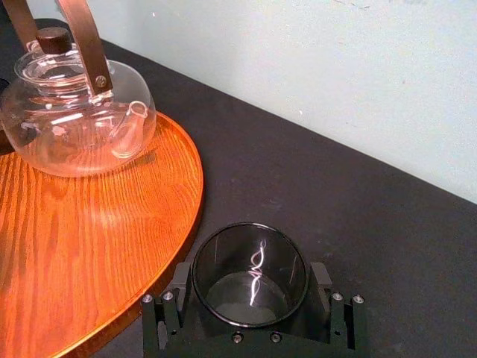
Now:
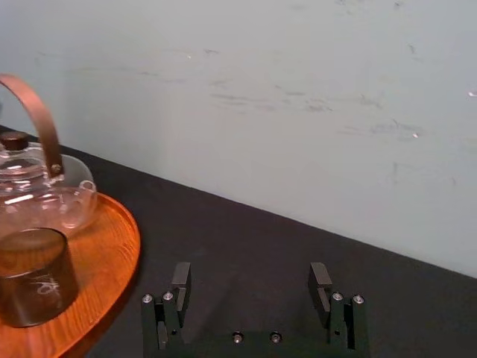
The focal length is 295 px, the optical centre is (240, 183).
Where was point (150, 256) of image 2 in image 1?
[214, 202]
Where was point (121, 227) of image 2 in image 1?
[183, 159]
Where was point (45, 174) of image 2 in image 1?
[88, 88]
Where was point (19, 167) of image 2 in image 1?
[63, 77]
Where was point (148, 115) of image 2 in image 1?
[223, 10]
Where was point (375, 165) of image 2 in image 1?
out of view
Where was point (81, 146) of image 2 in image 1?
[147, 51]
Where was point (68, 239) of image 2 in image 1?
[124, 169]
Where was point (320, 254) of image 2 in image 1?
[444, 232]
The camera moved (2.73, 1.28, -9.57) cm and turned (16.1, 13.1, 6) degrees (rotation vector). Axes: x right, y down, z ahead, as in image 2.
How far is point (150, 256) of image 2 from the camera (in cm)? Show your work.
Match in image 1: (214, 202)
Lens distortion: small
With the camera's turn undone = (214, 202) rotated by (-16.1, -13.1, -6) degrees = (146, 299)
Shift in y = 299 − 256 = 43 px
Pixels from centre = 299 − 183 = 116 px
Depth = (focal length × move down − pixels from centre × move ahead) / shift = (295 × 1.28 − 116 × (-9.57)) / 43 = (377.6 − (-1110.12)) / 43 = 1487.72 / 43 = 34.6 cm
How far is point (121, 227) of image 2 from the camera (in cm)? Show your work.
Match in image 1: (183, 159)
Lens distortion: small
With the camera's turn undone = (183, 159) rotated by (-16.1, -13.1, -6) degrees = (108, 255)
Shift in y = 255 − 227 = 28 px
Pixels from centre = 255 − 183 = 72 px
Depth = (focal length × move down − pixels from centre × move ahead) / shift = (295 × 1.28 − 72 × (-9.57)) / 28 = (377.6 − (-689.04)) / 28 = 1066.64 / 28 = 38.1 cm
